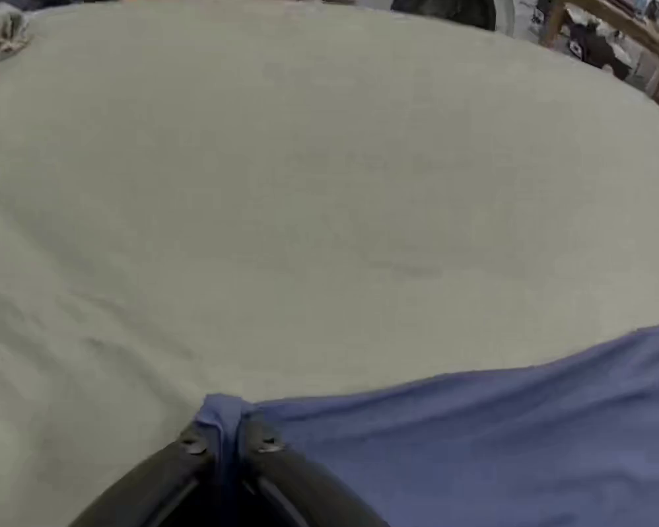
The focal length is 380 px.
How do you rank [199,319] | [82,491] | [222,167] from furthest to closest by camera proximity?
[222,167] → [199,319] → [82,491]

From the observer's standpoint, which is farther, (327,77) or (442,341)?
(327,77)

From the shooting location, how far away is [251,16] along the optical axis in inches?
18.75

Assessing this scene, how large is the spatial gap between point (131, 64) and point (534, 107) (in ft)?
1.673

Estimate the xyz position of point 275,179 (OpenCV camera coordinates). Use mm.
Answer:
(-36, -57, 251)

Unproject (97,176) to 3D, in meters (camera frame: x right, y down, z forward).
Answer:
(-0.158, -0.062, 0.221)

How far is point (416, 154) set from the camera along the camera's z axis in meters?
0.307

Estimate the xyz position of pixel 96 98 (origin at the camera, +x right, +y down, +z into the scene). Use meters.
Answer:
(-0.208, -0.157, 0.279)

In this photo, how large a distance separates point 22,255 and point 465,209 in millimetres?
304

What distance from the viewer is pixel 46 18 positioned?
0.426 m

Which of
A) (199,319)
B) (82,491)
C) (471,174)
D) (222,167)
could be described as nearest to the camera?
(82,491)

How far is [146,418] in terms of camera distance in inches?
5.64

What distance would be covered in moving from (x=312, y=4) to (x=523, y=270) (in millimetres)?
582

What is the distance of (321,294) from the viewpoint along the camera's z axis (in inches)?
8.04

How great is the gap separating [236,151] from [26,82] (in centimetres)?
28.3

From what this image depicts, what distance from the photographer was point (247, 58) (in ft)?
1.213

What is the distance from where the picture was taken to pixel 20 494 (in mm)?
104

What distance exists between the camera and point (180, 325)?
0.572 ft

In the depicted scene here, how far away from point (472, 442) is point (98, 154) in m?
0.298

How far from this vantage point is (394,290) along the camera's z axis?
0.216 m

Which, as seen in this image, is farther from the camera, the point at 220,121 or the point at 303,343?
the point at 220,121

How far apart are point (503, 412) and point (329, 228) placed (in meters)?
0.144

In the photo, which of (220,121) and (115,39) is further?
(115,39)
